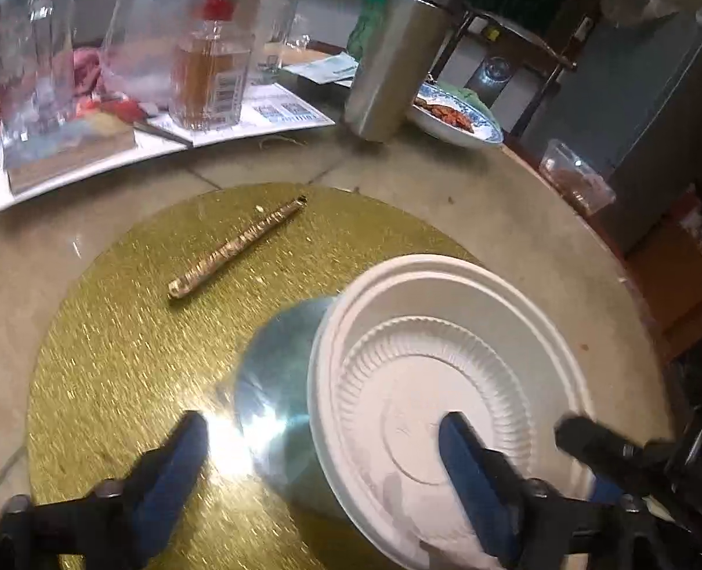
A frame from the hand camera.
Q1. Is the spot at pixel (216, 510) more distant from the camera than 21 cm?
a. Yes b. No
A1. b. No

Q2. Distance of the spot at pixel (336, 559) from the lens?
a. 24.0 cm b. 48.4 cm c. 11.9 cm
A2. c. 11.9 cm

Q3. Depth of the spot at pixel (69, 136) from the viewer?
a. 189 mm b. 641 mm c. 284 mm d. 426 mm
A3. a. 189 mm

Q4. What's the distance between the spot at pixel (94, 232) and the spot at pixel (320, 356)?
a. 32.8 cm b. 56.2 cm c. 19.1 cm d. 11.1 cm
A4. c. 19.1 cm

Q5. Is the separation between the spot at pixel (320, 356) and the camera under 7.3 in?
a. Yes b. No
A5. a. Yes

